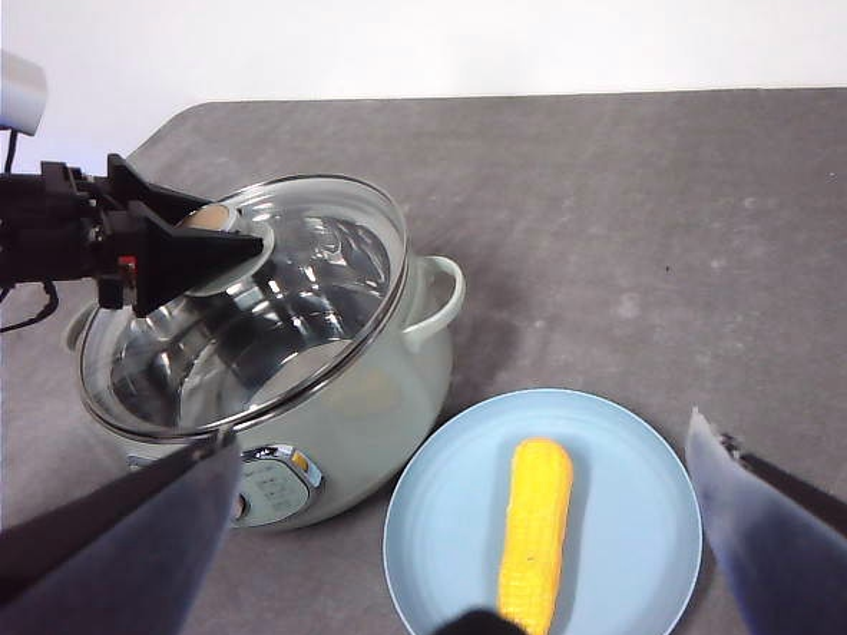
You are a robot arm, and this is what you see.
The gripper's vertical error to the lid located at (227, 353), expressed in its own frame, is 14.6cm down.
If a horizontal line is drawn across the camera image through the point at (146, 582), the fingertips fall above it.
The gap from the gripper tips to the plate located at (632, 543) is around 31.1cm.
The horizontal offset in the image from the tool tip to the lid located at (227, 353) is 19.9cm left.
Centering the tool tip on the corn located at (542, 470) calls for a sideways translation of 4.7cm right.
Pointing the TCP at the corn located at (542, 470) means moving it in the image down.
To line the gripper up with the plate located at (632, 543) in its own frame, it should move 10.2cm right and 20.5cm down.
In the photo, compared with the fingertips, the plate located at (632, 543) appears lower.
